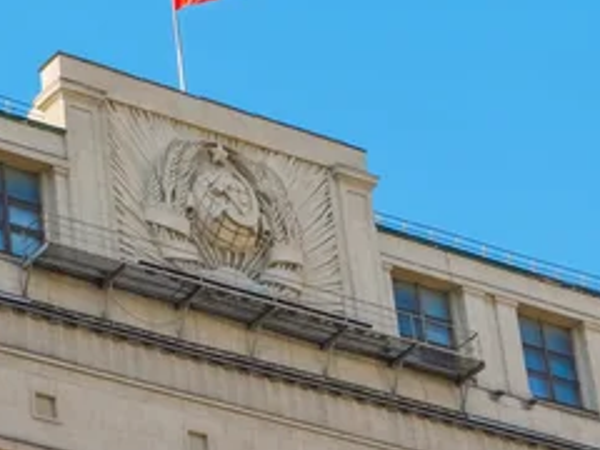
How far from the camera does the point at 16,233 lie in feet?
222

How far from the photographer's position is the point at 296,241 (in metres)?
71.7

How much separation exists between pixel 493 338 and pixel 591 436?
3.41m

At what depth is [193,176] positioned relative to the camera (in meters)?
70.6

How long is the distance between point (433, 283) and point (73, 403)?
12626 millimetres

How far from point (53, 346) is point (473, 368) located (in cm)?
1181

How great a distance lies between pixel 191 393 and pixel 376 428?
5212mm

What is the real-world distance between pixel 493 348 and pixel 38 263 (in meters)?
13.6

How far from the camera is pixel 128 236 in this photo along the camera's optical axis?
2704 inches

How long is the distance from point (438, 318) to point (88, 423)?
12.4m

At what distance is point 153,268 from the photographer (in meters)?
67.8

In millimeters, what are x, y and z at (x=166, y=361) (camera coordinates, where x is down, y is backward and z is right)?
(2979, -67842, -2923)

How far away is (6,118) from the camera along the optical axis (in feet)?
225

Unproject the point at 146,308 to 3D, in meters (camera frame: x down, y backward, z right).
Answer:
(1.85, -68.30, -3.38)

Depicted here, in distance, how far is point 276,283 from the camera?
7071 centimetres

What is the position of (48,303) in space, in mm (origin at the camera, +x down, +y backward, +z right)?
(1693, -66524, -5393)

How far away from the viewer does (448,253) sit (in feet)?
248

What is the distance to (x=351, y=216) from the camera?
73.5 m
